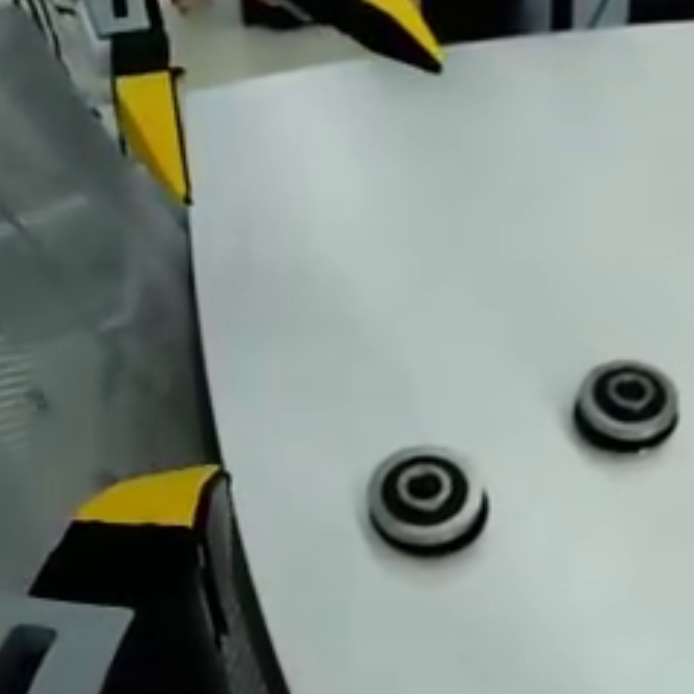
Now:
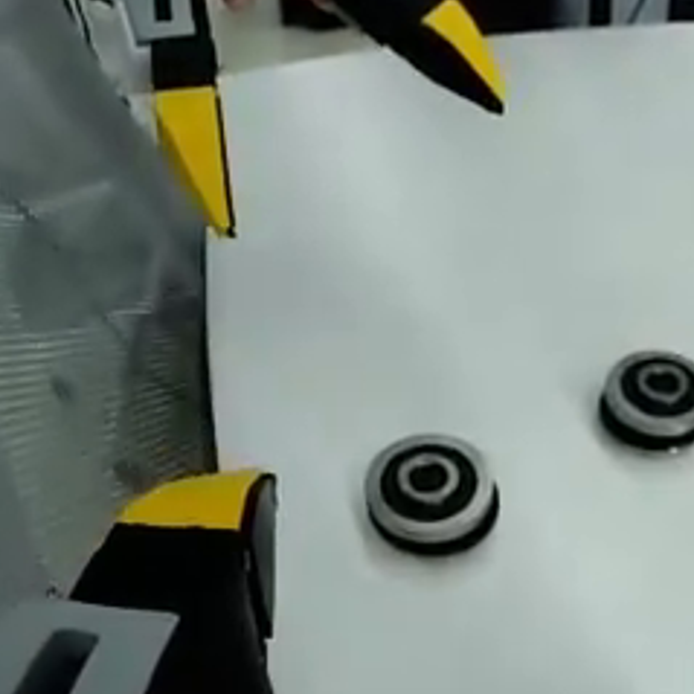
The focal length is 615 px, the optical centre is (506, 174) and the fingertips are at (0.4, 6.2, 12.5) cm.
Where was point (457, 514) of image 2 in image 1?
[451, 519]
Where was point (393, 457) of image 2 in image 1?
[392, 468]
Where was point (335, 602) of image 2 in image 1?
[342, 603]
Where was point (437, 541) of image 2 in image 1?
[433, 543]
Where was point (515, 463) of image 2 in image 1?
[499, 469]
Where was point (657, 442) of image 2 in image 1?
[628, 446]
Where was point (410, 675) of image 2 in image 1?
[418, 665]
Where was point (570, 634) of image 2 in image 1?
[558, 624]
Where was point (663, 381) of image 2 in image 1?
[631, 389]
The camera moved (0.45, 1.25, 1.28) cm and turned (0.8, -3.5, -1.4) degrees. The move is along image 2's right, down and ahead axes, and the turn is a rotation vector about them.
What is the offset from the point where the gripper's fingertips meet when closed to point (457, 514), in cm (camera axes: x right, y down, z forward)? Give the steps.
Match in image 1: (451, 519)
Lens distortion: too large to triangulate
Depth ≈ 16.8 cm
Right of the camera ≈ -1.5 cm
Down from the camera ≈ 10.4 cm
Offset = (right, down, depth) − fingertips = (-1.5, 10.4, 16.8) − (0.4, 6.2, 12.5) = (-1.9, 4.2, 4.3) cm
Between the fingers? no
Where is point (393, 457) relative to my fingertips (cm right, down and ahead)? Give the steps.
Match in image 1: (392, 468)
Lens distortion: too large to triangulate
Depth ≈ 18.7 cm
Right of the camera ≈ -3.8 cm
Down from the camera ≈ 9.4 cm
Offset = (right, down, depth) − fingertips = (-3.8, 9.4, 18.7) − (0.4, 6.2, 12.5) = (-4.2, 3.2, 6.2) cm
Between the fingers? no
